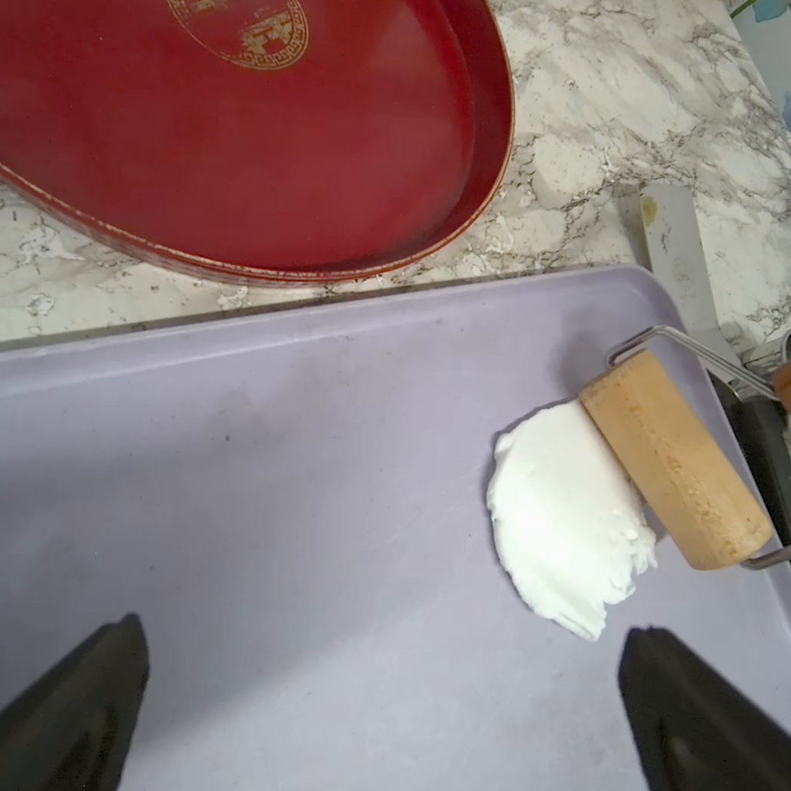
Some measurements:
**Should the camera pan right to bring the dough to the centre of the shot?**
Yes.

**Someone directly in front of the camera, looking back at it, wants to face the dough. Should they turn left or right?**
Left.

